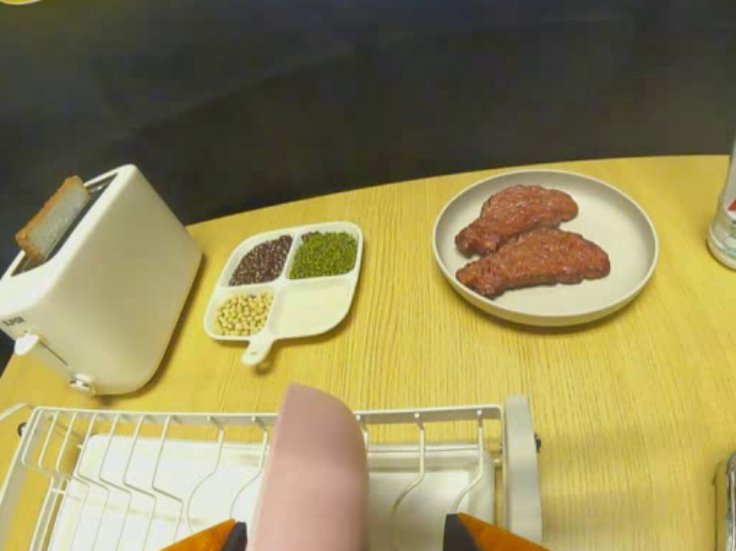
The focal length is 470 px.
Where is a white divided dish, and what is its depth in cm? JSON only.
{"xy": [285, 289], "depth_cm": 42.7}
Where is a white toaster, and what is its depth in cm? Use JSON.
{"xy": [101, 287], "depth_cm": 35.8}
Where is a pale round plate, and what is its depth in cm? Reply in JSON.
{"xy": [545, 246], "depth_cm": 36.2}
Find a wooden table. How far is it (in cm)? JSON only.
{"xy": [665, 379], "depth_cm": 27.1}
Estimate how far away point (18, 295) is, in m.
0.317
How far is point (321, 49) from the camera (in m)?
0.411
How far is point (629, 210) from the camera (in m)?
0.356
